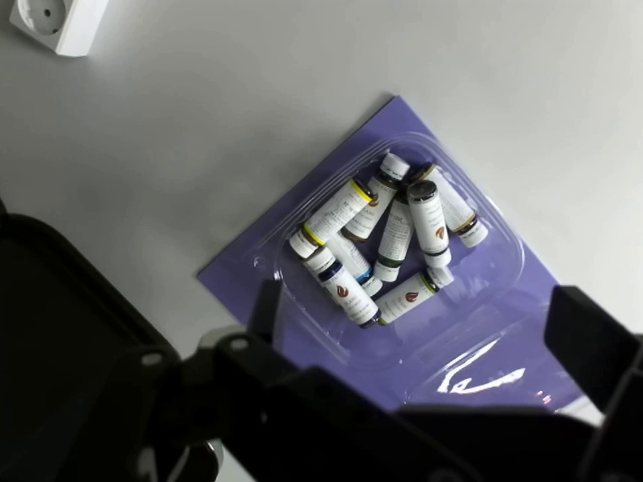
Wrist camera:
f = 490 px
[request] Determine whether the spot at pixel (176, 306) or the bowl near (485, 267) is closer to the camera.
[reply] the bowl near (485, 267)
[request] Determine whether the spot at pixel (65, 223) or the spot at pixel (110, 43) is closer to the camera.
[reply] the spot at pixel (110, 43)
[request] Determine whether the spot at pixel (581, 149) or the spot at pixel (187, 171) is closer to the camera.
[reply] the spot at pixel (581, 149)
